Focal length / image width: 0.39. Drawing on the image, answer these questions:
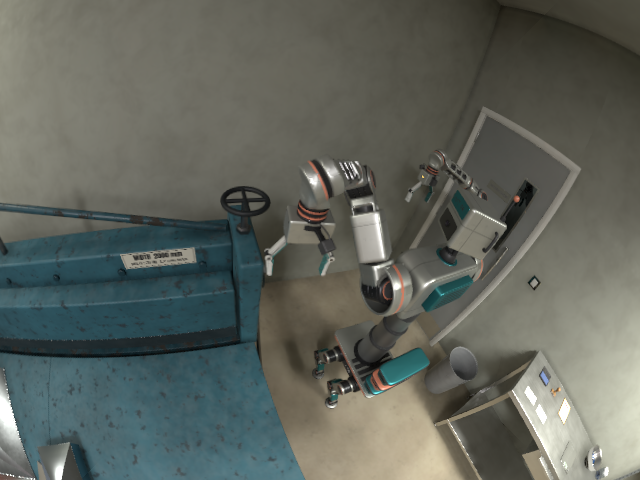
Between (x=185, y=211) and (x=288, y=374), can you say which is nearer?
(x=185, y=211)

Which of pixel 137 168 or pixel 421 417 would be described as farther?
pixel 421 417

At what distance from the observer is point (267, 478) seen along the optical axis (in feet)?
1.93

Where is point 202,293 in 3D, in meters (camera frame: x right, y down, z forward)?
(-0.385, 0.175, 0.735)

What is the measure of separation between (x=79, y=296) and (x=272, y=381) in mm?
1453

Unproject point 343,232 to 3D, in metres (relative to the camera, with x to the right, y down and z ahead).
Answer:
(0.212, -0.068, 2.229)

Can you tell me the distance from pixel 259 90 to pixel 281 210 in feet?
2.87

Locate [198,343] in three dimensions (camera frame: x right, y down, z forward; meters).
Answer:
(-0.535, 0.456, 0.935)

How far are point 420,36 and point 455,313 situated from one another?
87.27 inches

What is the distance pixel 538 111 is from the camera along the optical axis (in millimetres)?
1113

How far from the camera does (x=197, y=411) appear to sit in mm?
715

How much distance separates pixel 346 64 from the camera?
119.1 cm

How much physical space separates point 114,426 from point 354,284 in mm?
2372

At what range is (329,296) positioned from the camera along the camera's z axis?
2.38m

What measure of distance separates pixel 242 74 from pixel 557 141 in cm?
204.3

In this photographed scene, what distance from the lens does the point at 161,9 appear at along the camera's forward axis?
0.62 meters

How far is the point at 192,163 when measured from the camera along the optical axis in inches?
49.98

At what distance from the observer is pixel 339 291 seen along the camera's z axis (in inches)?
96.56

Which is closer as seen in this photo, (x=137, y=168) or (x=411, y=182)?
(x=137, y=168)

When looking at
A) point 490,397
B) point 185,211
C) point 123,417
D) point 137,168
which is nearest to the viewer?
point 123,417

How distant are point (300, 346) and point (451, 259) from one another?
1482 millimetres

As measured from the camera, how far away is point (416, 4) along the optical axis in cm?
97.2

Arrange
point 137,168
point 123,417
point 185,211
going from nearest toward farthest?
1. point 123,417
2. point 137,168
3. point 185,211
